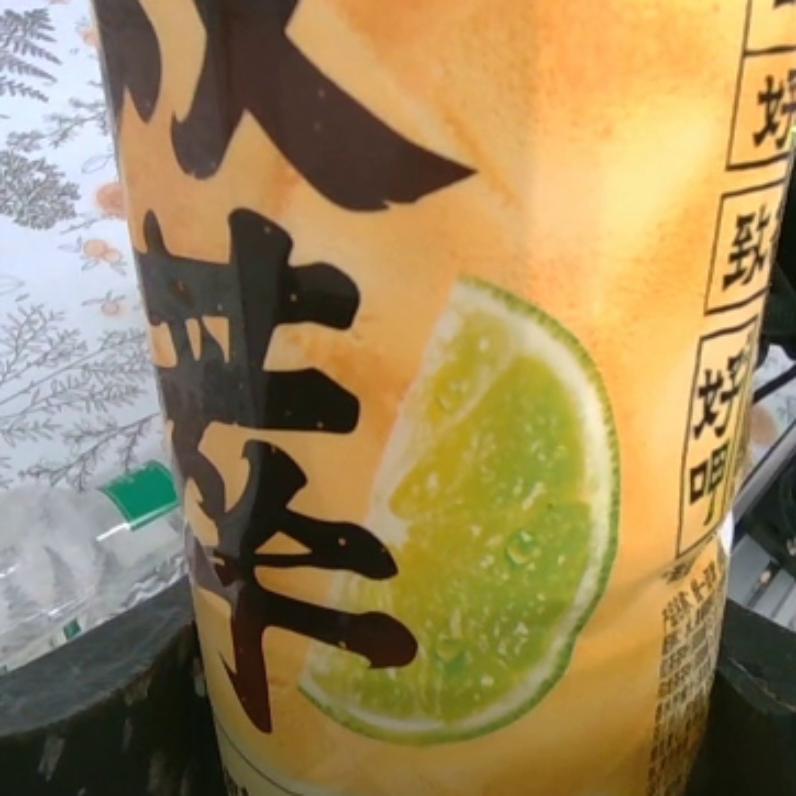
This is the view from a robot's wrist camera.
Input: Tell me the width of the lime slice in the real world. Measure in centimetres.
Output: 2.1 centimeters
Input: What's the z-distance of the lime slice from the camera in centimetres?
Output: 6.8 centimeters
